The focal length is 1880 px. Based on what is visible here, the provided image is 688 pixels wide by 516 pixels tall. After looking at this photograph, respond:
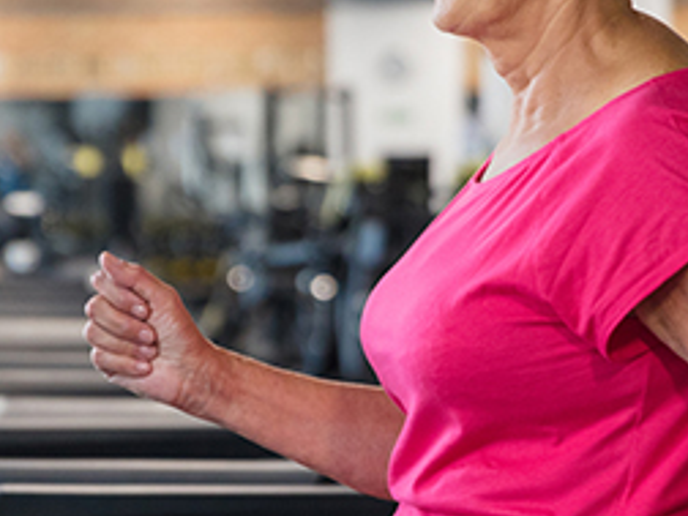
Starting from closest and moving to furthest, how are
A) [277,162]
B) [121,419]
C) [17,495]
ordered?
[17,495]
[121,419]
[277,162]

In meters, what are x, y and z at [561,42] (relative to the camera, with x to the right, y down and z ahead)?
(0.17, -0.17, 1.44)

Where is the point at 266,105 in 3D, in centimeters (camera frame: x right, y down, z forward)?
(-70, -138, 1691)

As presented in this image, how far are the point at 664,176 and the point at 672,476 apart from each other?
0.22 meters

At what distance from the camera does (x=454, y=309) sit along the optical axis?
4.51 ft

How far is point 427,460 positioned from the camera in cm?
143

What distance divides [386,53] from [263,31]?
152cm

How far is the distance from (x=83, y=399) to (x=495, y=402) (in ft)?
8.74

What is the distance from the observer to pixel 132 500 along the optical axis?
2.56 m

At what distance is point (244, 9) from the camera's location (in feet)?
60.4

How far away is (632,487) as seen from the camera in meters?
1.34

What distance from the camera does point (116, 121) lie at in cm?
1675

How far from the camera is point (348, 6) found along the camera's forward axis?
17941mm

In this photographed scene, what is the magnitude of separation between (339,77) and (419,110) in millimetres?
964

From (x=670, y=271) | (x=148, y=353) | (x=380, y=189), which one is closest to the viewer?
(x=670, y=271)

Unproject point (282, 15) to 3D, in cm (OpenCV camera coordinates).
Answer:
(-60, -239, 1847)

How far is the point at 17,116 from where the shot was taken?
55.2 feet

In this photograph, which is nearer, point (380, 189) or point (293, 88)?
point (380, 189)

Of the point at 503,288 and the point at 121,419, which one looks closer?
the point at 503,288

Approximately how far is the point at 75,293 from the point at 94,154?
9348mm

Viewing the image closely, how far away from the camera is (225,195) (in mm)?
16673

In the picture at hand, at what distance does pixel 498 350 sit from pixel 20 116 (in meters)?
15.8

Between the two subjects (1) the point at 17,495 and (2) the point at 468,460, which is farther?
(1) the point at 17,495
